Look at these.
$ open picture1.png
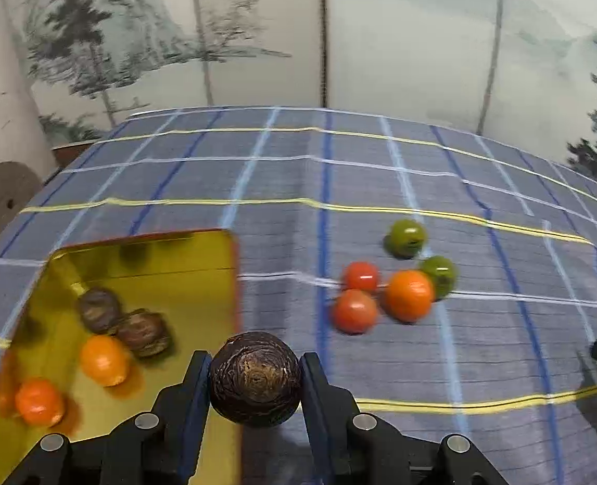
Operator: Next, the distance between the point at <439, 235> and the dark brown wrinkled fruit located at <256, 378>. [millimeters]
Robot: 289 mm
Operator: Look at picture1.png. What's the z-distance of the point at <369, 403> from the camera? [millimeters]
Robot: 192 mm
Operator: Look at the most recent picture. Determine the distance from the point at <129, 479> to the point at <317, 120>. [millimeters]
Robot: 574 mm
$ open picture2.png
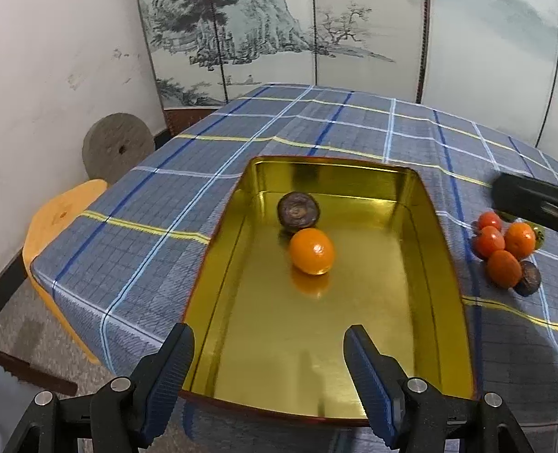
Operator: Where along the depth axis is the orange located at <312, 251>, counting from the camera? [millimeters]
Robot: 217 mm
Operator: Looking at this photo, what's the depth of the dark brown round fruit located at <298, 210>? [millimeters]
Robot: 257 mm
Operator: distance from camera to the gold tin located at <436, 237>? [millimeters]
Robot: 207 mm
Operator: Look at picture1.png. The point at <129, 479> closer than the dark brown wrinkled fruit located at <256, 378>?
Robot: yes
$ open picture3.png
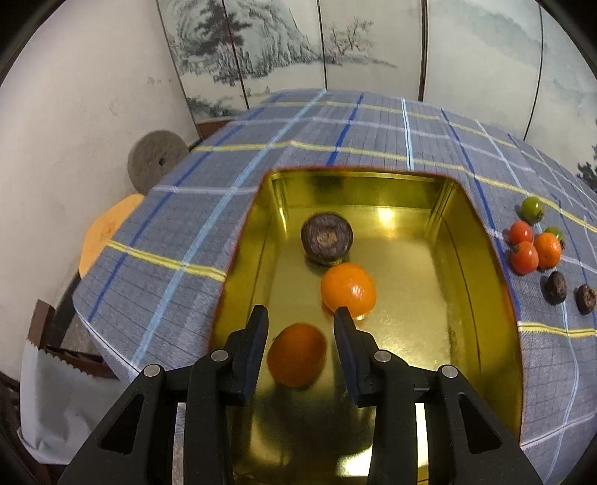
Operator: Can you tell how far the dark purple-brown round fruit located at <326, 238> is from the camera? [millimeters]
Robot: 169 mm
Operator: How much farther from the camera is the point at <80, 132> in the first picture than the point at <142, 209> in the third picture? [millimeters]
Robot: 974 mm
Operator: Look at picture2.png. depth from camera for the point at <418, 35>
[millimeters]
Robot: 693 mm
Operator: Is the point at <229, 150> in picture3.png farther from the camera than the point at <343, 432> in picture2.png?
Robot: yes
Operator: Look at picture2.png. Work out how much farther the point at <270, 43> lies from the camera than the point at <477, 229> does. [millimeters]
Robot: 827 mm
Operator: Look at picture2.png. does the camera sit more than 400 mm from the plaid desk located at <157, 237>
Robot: no
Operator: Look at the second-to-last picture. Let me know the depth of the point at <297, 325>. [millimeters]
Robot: 199 mm
